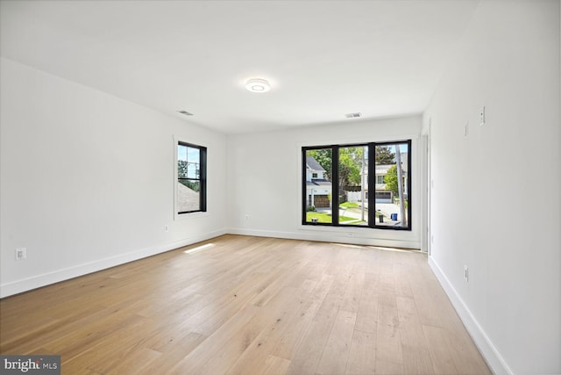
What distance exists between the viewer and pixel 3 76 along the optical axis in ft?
8.99

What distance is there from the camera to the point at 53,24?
2.18 m

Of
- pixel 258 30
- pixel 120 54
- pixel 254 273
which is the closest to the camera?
pixel 258 30

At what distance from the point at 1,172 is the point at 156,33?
7.29 feet

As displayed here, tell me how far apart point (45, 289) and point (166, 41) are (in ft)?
9.95

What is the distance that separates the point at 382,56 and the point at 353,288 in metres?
2.54

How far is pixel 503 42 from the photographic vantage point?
1.57 meters

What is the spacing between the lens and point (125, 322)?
7.29 feet

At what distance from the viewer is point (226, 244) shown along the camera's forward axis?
17.4ft

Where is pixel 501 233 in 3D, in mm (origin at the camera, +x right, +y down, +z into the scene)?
(1329, 274, 1568)

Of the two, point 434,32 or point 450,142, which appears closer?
point 434,32

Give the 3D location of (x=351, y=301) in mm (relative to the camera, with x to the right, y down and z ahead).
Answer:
(716, 1156, 2648)

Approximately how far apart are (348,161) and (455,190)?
3116 mm

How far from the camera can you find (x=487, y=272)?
1.78 meters

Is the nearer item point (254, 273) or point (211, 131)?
point (254, 273)

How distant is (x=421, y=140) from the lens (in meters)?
4.84

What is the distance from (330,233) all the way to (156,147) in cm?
377

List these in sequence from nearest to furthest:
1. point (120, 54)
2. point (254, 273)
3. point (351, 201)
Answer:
1. point (120, 54)
2. point (254, 273)
3. point (351, 201)

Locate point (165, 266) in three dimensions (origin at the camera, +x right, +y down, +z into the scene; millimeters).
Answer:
(-1690, 1156, 3828)

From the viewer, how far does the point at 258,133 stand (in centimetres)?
627

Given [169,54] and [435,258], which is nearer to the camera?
[169,54]

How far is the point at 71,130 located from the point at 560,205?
453 cm

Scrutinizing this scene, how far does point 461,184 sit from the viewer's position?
7.71ft
